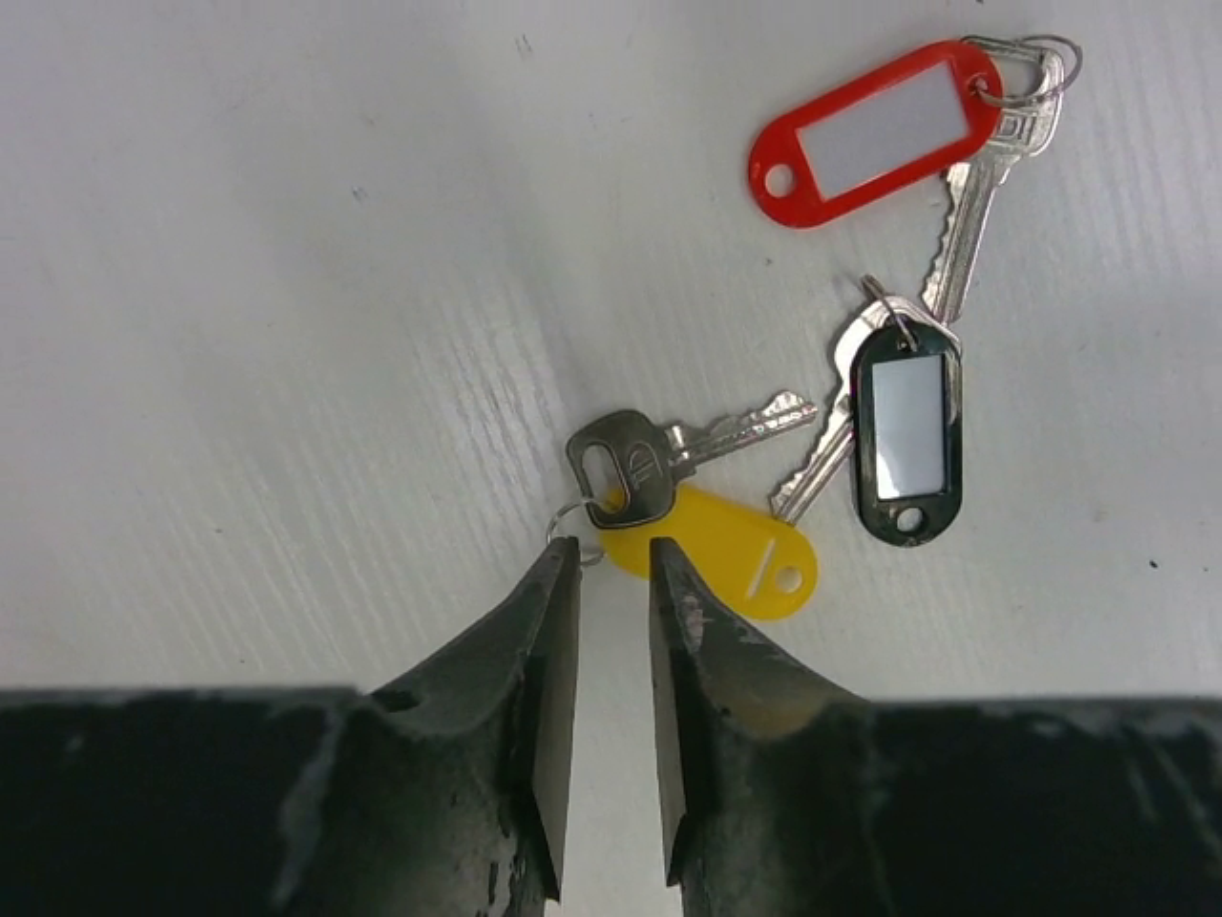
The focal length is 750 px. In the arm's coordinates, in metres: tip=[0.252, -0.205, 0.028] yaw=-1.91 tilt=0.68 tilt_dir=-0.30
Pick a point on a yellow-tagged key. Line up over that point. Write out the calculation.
Yellow-tagged key: at (753, 558)
Going straight down, the gripper lands at: (613, 536)
Gap right in the picture ≈ 0.030 m
Gap up in the picture ≈ -0.004 m
Picture right, in the arm's axes = (cos(yaw), sin(yaw)) = (cos(-1.91), sin(-1.91)) = (-0.333, -0.943)
Picture up, in the arm's axes = (-sin(yaw), cos(yaw)) = (0.943, -0.333)
Move = gap right × picture right + gap up × picture up = 0.030 × (-0.333, -0.943) + (-0.004) × (0.943, -0.333) = (-0.014, -0.027) m
Goal = tip + move = (0.252, -0.205) + (-0.014, -0.027) = (0.238, -0.232) m
Length of the move = √((-0.014)² + (-0.027)²) = 0.030 m
Lined up before the move (within 0.02 m)? 0.030 ≥ 0.02, so no
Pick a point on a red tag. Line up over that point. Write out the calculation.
Red tag: at (909, 119)
Going straight down, the gripper lands at: (613, 536)
Gap right in the picture ≈ 0.058 m
Gap up in the picture ≈ 0.083 m
Picture right, in the arm's axes = (cos(yaw), sin(yaw)) = (cos(-1.91), sin(-1.91)) = (-0.333, -0.943)
Picture up, in the arm's axes = (-sin(yaw), cos(yaw)) = (0.943, -0.333)
Move = gap right × picture right + gap up × picture up = 0.058 × (-0.333, -0.943) + 0.083 × (0.943, -0.333) = (0.059, -0.082) m
Goal = tip + move = (0.252, -0.205) + (0.059, -0.082) = (0.311, -0.287) m
Length of the move = √(0.059² + (-0.082)²) = 0.101 m
Lined up before the move (within 0.02 m)? 0.101 ≥ 0.02, so no
